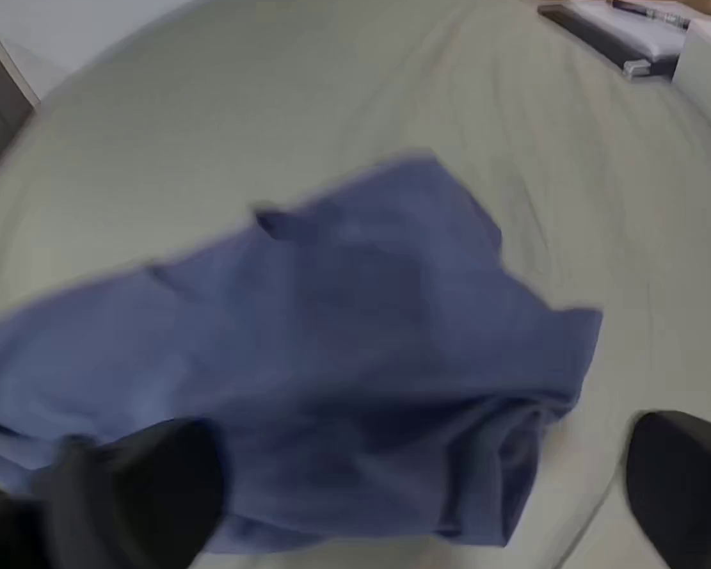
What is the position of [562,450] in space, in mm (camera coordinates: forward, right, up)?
(125, 82, -72)

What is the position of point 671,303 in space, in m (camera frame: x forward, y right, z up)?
(0.131, 0.151, -0.014)

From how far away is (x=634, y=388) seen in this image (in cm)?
12.4

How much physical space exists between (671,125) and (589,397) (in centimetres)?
20.8

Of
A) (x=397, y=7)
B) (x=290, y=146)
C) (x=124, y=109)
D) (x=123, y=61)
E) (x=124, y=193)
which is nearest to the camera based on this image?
(x=290, y=146)

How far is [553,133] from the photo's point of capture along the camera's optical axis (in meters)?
0.20

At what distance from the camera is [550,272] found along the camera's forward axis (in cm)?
16.0

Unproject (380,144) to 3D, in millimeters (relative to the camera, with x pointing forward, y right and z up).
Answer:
(229, 15, 92)

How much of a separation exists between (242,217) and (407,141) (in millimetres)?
120

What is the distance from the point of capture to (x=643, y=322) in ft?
0.44

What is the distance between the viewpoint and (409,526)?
0.400 ft

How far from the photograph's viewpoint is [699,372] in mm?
113

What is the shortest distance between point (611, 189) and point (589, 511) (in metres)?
0.17

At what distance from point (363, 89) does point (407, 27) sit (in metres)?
0.12

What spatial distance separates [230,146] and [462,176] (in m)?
0.19

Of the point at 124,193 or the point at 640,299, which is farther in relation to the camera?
the point at 124,193

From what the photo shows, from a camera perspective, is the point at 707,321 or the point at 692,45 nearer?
the point at 707,321

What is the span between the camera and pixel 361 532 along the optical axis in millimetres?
127

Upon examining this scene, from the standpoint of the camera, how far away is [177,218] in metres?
0.26

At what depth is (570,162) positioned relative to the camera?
0.600 feet

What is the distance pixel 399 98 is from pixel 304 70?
12.4cm

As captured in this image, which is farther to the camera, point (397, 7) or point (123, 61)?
point (123, 61)

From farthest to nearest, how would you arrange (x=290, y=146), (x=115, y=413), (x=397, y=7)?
(x=397, y=7), (x=290, y=146), (x=115, y=413)
